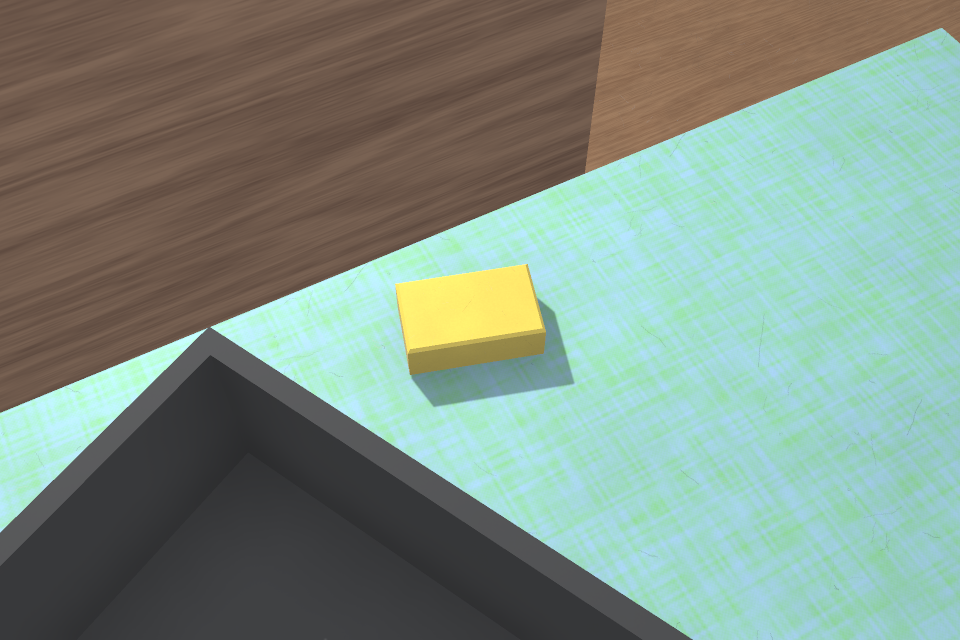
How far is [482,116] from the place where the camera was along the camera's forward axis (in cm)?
92.9

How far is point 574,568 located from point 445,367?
0.14 meters

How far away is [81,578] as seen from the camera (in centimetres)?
35.6

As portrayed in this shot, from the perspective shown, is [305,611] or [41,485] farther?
[41,485]

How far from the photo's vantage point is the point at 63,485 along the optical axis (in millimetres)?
329

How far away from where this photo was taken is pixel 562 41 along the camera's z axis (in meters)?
0.91

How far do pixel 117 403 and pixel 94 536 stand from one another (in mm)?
91

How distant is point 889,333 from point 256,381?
27.0 centimetres

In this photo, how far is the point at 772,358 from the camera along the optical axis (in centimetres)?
44.4

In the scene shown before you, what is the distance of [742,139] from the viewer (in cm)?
51.5

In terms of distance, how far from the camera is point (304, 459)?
376 mm

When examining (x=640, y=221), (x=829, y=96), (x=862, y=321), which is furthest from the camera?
(x=829, y=96)

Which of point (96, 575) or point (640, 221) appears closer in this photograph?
point (96, 575)

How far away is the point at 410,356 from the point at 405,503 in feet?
0.31

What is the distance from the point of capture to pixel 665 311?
45.8cm

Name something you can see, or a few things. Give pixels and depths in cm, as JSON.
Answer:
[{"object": "block", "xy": [470, 319], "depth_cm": 43.2}]

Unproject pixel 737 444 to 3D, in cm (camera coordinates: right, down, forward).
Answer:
(10.3, 5.0, 42.2)

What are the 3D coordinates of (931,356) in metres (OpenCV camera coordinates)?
(0.190, 0.015, 0.445)
